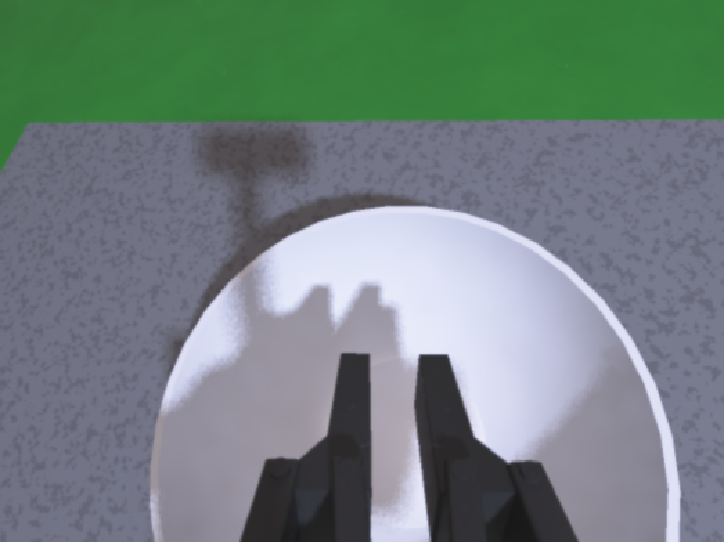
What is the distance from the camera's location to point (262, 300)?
201mm

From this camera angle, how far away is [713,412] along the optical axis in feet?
0.63

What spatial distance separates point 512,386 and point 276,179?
7.02 inches

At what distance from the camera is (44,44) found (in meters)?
0.38

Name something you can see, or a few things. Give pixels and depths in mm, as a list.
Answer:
- bowl (396, 309): 219 mm

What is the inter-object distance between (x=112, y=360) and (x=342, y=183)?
16.2 cm

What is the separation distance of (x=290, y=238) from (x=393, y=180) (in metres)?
0.10

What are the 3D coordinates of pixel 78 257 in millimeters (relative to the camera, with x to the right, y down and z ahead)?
(-178, -9, 284)

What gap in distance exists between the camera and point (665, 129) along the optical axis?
0.797 ft

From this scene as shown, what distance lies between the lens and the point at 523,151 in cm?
25.4

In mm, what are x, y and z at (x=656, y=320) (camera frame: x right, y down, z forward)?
(134, 22, 208)

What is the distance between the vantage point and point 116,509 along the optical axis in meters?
0.22

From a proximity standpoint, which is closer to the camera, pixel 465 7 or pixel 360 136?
pixel 360 136

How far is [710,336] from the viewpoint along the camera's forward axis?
202 mm

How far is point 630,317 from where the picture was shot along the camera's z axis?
21.1 centimetres

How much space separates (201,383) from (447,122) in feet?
0.65
